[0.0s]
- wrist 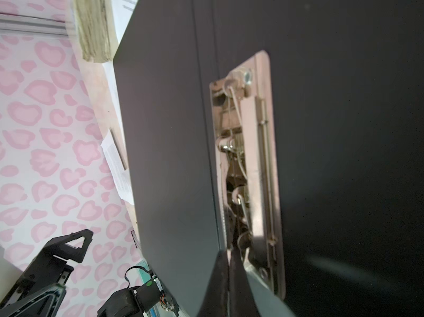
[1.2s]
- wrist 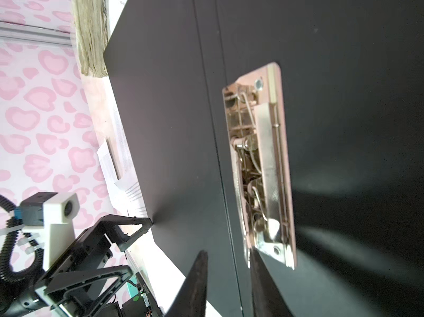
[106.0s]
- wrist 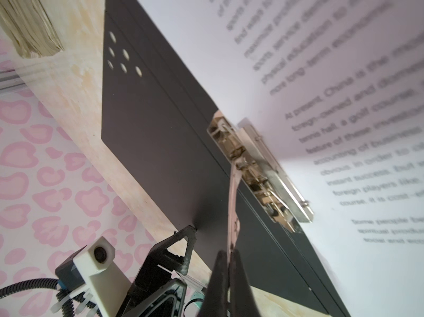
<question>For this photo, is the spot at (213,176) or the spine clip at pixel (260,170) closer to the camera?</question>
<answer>The spine clip at pixel (260,170)</answer>
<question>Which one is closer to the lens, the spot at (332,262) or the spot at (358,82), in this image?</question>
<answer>The spot at (358,82)</answer>
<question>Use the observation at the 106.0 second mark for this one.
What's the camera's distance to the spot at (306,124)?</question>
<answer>3.1 inches</answer>
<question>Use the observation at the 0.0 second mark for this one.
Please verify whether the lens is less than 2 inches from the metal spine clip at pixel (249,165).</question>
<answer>Nope</answer>
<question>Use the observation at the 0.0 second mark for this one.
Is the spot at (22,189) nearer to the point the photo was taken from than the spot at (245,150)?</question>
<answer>Nope</answer>
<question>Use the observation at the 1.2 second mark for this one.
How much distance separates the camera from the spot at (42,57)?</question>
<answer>24.7 inches</answer>
